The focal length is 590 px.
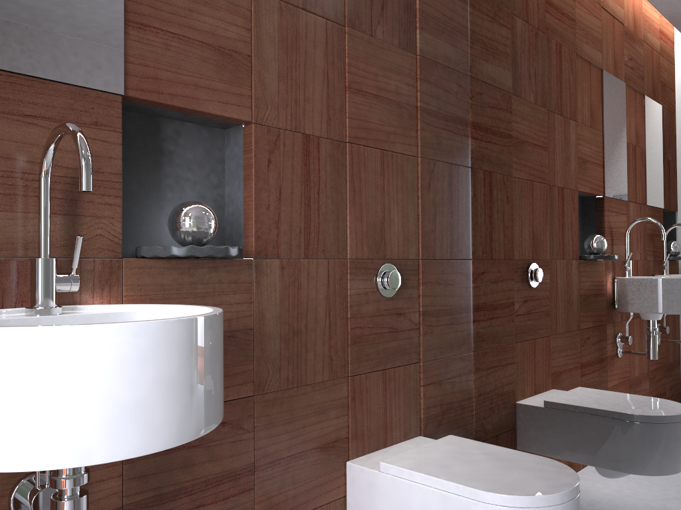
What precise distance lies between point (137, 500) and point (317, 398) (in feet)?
1.65

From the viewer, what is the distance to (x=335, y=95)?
62.1 inches

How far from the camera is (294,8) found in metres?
1.48

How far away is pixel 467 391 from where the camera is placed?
199 centimetres

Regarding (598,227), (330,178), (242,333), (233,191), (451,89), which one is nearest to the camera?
(242,333)

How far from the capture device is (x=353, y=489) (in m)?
1.55

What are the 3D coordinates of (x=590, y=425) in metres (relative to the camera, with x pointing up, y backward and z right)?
(-0.51, -1.74, 0.74)

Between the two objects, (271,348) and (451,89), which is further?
(451,89)

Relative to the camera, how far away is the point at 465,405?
198 cm

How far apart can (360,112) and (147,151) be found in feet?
1.99

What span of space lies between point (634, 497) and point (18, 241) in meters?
1.68

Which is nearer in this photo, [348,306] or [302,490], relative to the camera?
[302,490]

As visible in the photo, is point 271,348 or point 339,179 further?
point 339,179

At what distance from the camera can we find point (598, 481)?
1.73 metres

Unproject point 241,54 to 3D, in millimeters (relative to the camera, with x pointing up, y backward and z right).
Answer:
(464, -1359, -229)

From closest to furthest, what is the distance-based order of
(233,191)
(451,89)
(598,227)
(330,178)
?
(233,191)
(330,178)
(598,227)
(451,89)

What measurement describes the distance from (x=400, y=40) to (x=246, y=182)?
0.73 meters

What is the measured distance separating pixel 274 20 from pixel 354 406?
1.01 meters

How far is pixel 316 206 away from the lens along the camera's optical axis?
152 cm

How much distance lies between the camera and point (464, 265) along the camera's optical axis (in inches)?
78.4

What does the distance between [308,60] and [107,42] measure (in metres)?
0.53

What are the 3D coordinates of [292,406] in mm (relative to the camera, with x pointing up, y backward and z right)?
(-371, -1447, -118)

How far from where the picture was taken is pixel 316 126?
152 cm
